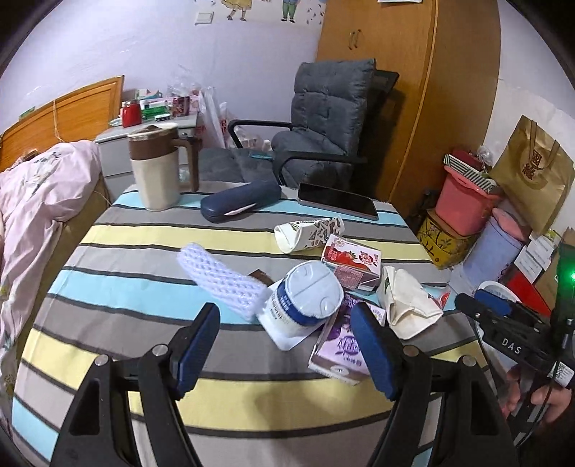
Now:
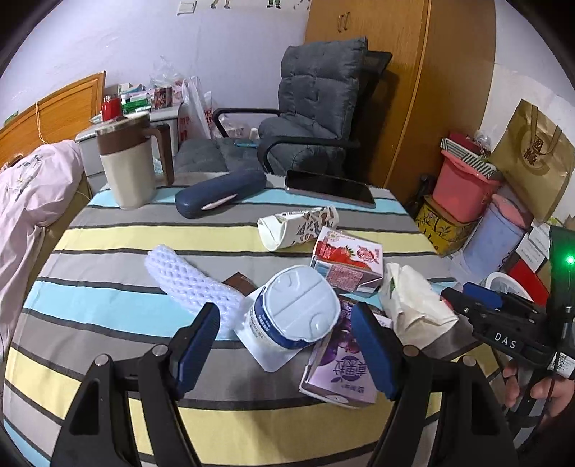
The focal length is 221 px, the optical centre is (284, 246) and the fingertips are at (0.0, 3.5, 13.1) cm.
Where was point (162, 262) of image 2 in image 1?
[194, 257]
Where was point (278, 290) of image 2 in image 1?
[297, 278]
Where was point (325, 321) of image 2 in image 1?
[332, 303]
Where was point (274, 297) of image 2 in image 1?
[293, 283]
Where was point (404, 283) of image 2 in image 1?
[398, 283]
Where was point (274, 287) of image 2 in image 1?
[293, 275]
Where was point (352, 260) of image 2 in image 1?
[354, 263]
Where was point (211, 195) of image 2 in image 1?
[233, 203]
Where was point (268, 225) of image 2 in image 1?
[284, 231]
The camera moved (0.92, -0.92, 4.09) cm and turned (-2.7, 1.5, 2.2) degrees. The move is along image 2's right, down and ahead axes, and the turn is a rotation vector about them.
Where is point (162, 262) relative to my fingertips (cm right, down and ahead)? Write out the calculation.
Same point in image 1: (194, 257)
Lens distortion: too large to triangulate
Depth by eye ≈ 17.7 cm
Right of the camera ≈ -11.0 cm
Down from the camera ≈ 1.4 cm
From the fingertips = (right, down, depth) − fingertips = (-11.0, 1.4, 17.7) − (0.0, 3.5, 13.1) = (-11.0, -2.1, 4.6) cm
If I closed now, would that point be between the fingertips? no
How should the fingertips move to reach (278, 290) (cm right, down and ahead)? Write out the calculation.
Same point in image 1: (297, 278)
Lens distortion: small
With the camera's turn undone = (297, 278) rotated by (2.7, -1.5, -2.2) degrees = (292, 267)
Parallax in y = 267 − 290 = -23 px
Pixels from centre = 267 − 246 = 21 px
Depth = (focal length × move down − pixels from centre × move ahead) / parallax = (221 × (-0.92) − 21 × 4.09) / (-23) = (-203.32 − 85.89) / (-23) = -289.21 / (-23) = 12.6 cm
Right of the camera = (x − centre x) × depth / focal length = (278 − 284) × 12.6 / 221 = -0.3 cm
Down from the camera = (y − centre y) × depth / focal length = (290 − 246) × 12.6 / 221 = 2.5 cm
From the fingertips = (right, down, depth) − fingertips = (-0.3, 2.5, 12.6) − (0.0, 3.5, 13.1) = (-0.3, -1.0, -0.5) cm
If I closed now, would that point be between the fingertips? maybe
